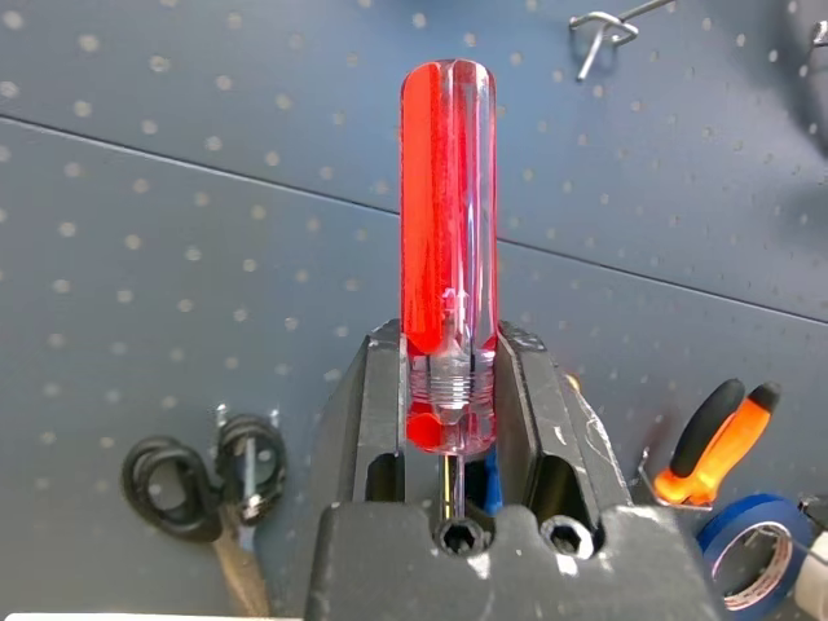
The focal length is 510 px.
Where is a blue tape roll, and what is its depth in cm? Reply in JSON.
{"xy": [751, 558], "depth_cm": 39.8}
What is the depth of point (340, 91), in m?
0.222
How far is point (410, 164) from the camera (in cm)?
11.5
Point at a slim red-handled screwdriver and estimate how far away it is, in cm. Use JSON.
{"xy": [449, 246], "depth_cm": 11.1}
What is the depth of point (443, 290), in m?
0.111
